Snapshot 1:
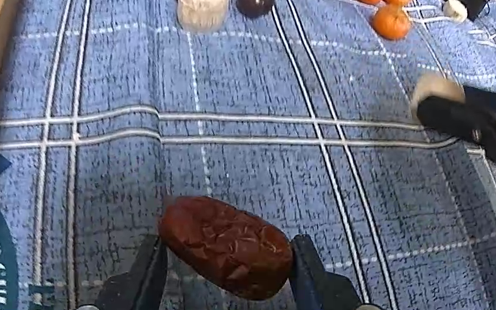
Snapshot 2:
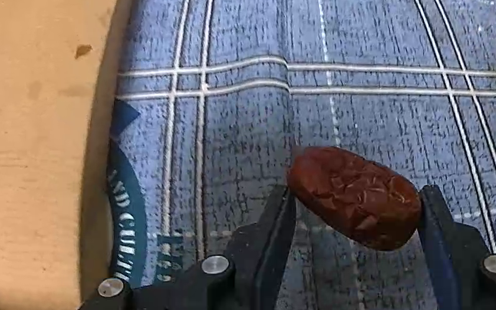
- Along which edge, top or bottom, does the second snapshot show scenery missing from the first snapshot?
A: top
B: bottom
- B: bottom
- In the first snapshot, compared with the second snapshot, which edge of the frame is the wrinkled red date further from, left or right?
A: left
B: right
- B: right
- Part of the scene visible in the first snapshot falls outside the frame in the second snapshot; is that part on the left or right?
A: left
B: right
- B: right
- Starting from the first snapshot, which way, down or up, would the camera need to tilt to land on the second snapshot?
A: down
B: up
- A: down
